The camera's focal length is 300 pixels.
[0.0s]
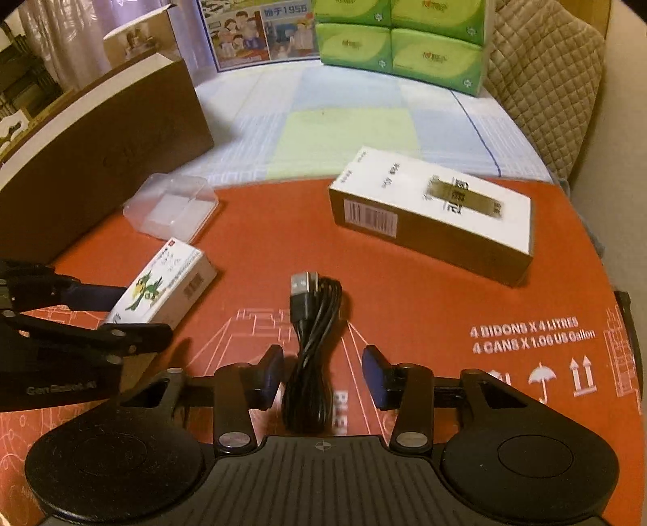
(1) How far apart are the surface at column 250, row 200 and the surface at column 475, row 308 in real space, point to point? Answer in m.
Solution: approximately 0.201 m
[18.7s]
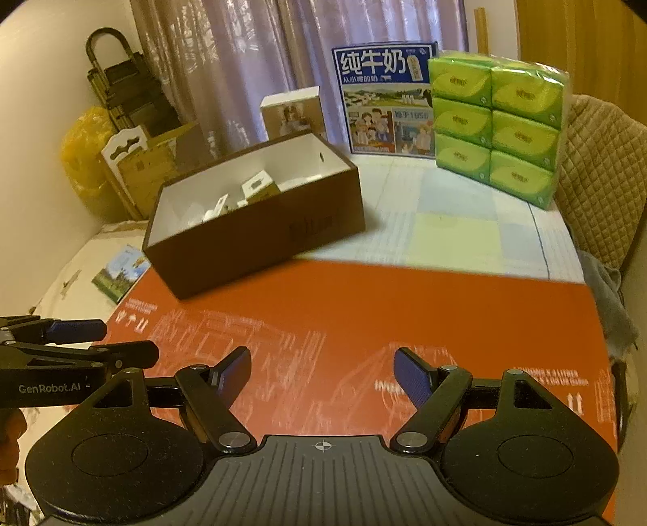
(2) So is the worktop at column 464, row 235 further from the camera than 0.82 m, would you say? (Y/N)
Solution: N
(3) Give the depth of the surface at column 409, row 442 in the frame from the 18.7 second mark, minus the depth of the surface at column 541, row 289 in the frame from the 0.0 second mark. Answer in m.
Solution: -0.120 m
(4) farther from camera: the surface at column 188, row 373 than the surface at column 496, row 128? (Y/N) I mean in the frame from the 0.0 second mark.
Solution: N
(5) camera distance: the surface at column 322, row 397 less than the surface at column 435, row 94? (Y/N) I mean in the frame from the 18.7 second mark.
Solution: Y
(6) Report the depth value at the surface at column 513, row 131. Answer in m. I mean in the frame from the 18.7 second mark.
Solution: approximately 0.403 m
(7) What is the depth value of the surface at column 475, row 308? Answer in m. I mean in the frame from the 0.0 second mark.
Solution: approximately 0.178 m
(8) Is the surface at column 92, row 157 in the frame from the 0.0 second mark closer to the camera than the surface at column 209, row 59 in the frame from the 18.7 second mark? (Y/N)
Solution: Y
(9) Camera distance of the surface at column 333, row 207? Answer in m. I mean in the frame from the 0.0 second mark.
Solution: approximately 0.213 m
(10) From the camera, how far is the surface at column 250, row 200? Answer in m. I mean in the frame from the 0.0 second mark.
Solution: approximately 0.255 m
